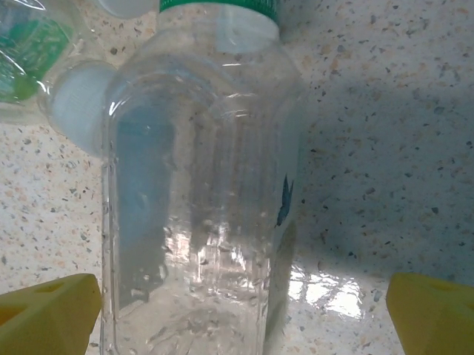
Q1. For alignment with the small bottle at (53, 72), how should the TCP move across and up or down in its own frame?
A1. Left: 0.095 m, up: 0.057 m.

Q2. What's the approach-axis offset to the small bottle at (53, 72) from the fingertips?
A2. 0.086 m.

